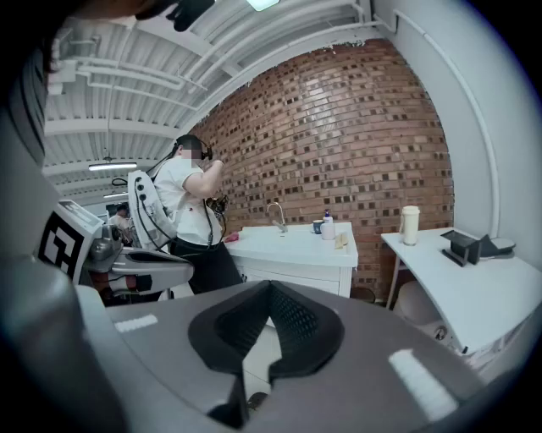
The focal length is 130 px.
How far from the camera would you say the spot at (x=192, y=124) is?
approximately 1.602 m
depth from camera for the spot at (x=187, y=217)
approximately 0.555 m
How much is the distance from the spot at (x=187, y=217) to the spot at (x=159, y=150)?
approximately 3.516 m
